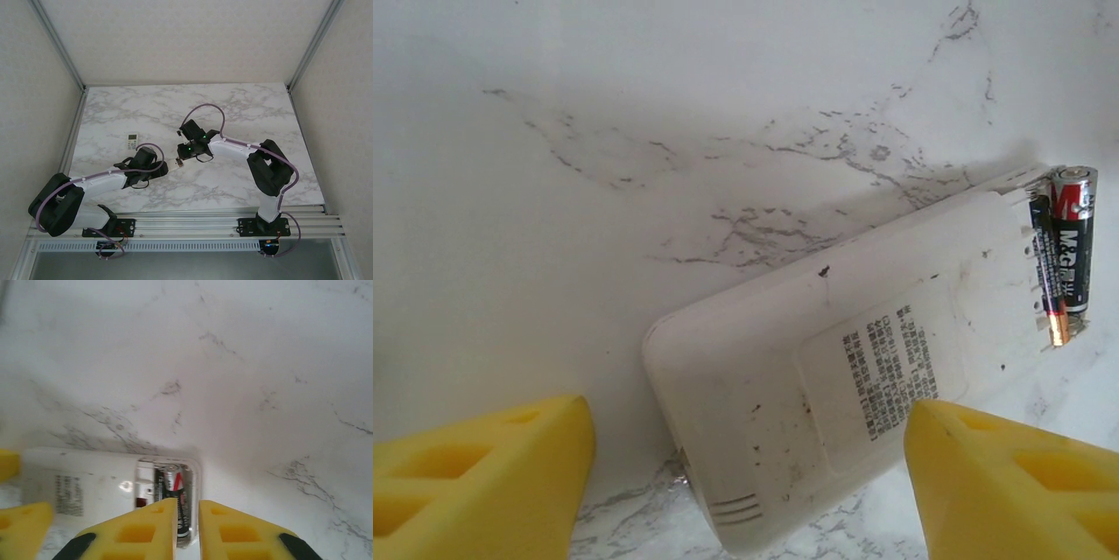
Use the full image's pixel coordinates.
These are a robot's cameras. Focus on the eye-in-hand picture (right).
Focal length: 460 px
Prompt: Is the white remote control at [839, 397] within 3.2cm of the gripper's line of approach?
Response: yep

